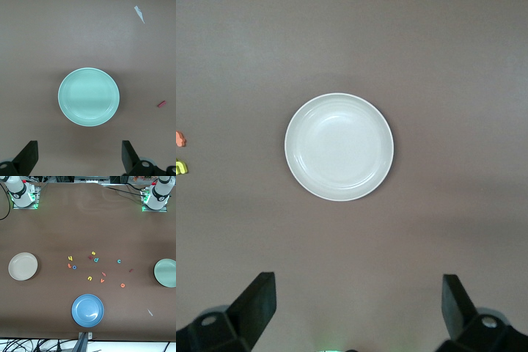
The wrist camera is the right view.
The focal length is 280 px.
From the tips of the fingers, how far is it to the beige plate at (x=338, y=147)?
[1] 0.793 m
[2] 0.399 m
2

